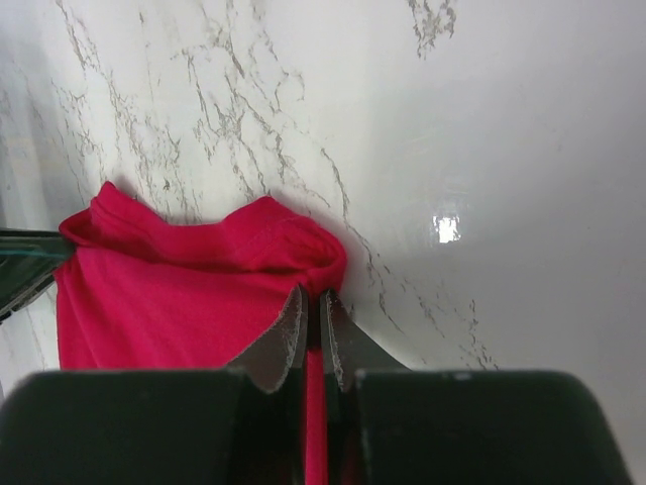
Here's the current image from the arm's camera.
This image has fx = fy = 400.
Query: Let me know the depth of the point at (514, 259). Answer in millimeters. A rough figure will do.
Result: The camera sees the point at (514, 259) at a depth of 109 millimeters.
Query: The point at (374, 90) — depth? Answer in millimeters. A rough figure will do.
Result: Looking through the camera, the point at (374, 90) is about 125 millimeters away.
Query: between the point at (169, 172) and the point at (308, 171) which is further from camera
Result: Checking the point at (169, 172) against the point at (308, 171), the farther from the camera turns out to be the point at (169, 172).
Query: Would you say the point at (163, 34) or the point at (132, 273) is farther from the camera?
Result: As for the point at (163, 34) and the point at (132, 273), the farther away is the point at (132, 273).
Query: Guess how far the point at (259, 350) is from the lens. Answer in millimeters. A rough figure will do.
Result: The distance from the camera to the point at (259, 350) is 89 millimeters.
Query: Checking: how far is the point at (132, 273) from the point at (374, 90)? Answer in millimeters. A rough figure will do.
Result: The real-world distance between the point at (132, 273) and the point at (374, 90) is approximately 165 millimeters.
